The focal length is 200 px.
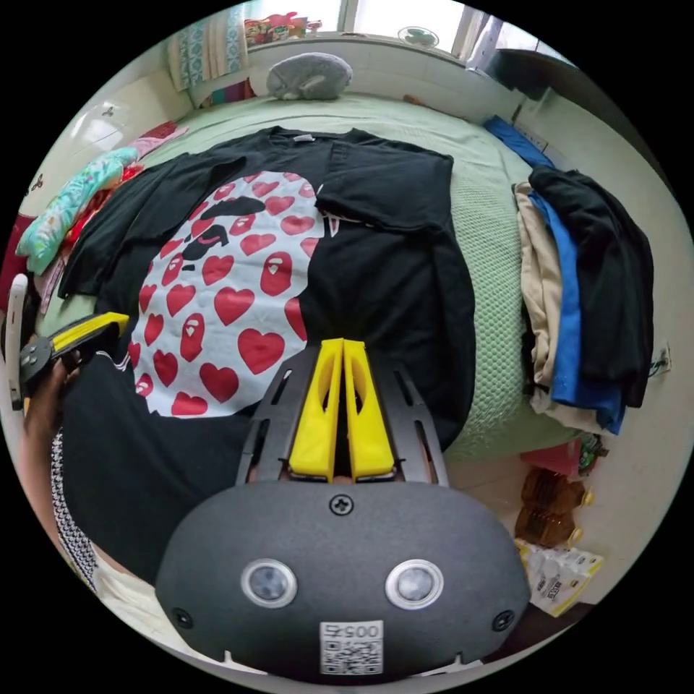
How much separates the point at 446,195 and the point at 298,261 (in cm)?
20.9

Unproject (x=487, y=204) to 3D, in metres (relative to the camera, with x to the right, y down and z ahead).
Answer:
(0.219, -0.229, 0.223)

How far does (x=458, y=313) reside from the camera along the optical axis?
0.472 feet

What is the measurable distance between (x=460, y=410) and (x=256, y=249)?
0.780ft

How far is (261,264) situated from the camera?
170 millimetres

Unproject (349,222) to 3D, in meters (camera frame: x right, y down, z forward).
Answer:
(0.001, -0.138, 0.194)

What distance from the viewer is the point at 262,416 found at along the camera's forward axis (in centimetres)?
7.3

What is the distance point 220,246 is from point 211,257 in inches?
0.65

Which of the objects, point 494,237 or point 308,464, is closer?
point 308,464

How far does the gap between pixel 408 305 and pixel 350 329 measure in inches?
2.08

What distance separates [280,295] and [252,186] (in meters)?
0.204

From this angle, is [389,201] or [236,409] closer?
[236,409]

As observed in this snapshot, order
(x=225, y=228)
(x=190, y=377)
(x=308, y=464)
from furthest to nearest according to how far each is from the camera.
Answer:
(x=225, y=228) > (x=190, y=377) > (x=308, y=464)

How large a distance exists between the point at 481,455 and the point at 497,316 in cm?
15.5

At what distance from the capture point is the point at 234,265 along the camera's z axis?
170mm

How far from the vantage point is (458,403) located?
0.141 m

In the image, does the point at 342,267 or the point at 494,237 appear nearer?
the point at 342,267

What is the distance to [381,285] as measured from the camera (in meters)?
0.168

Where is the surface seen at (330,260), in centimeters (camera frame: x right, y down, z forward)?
(-1.6, -8.1, 17.4)

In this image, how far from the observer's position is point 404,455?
2.42 inches

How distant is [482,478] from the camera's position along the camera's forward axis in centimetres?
56.8

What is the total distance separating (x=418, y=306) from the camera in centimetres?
16.3

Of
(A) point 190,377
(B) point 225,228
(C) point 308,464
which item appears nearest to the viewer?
(C) point 308,464
